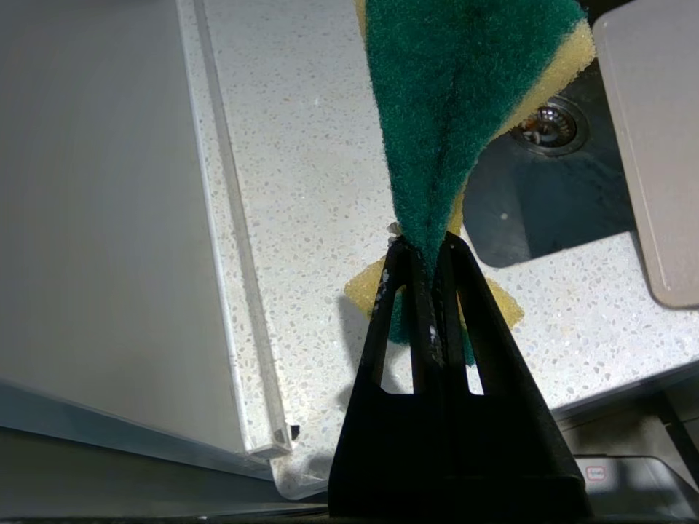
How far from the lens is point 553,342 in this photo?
0.914 feet

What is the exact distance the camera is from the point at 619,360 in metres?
0.271

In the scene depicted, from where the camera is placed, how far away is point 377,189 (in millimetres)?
368

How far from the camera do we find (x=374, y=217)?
355 mm

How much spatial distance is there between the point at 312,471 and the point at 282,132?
0.868 ft

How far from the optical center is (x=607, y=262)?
0.298 metres

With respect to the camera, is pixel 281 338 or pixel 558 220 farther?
pixel 558 220

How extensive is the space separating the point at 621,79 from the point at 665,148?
6.1 cm

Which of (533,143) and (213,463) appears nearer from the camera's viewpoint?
(213,463)

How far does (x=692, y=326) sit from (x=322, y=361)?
23.3 cm

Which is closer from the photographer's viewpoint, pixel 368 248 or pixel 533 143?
pixel 368 248

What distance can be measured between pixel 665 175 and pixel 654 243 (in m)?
0.044

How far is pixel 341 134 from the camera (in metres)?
0.396

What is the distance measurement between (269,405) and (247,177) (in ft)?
0.610

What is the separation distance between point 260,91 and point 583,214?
1.245ft

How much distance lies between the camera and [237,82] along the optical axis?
0.435 metres

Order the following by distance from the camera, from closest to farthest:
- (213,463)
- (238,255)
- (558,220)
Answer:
(213,463) < (238,255) < (558,220)

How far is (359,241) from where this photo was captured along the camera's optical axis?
346mm

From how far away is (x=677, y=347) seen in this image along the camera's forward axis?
27.2 cm

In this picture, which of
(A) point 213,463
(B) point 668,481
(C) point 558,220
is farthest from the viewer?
(B) point 668,481

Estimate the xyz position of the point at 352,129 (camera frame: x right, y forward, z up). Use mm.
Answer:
(3, 398, 110)

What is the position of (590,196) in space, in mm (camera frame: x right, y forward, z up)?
(289, 547, 78)

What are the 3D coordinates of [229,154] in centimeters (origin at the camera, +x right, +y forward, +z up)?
(-9.3, 38.1, 8.4)
